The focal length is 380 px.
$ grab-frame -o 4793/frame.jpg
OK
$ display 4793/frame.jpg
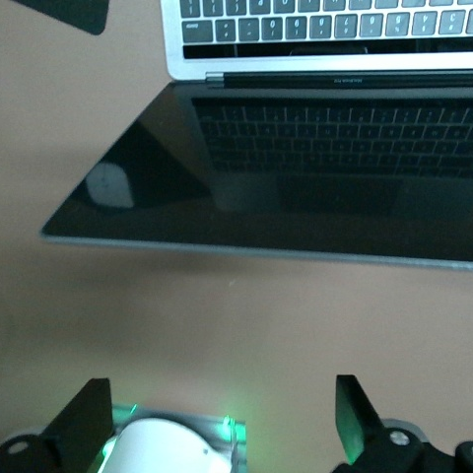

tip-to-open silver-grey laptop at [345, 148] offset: Right by 6.8 cm; up by 11.2 cm; forward by 7.4 cm
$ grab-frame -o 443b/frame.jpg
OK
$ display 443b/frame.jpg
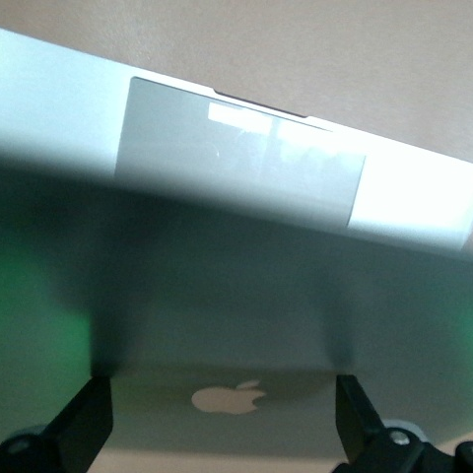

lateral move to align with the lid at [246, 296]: Right by 1.0 cm
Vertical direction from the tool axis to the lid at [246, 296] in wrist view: Up
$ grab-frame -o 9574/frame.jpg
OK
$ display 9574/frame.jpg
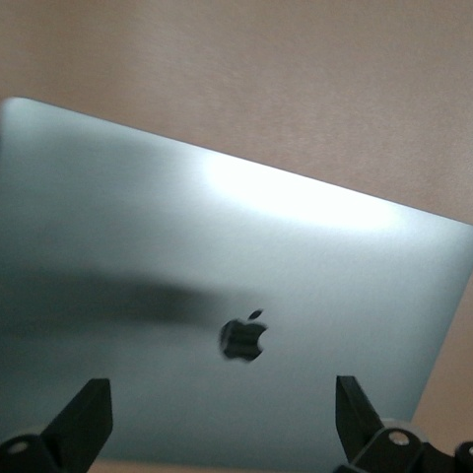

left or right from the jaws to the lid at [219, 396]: Left
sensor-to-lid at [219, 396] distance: 25.5 cm
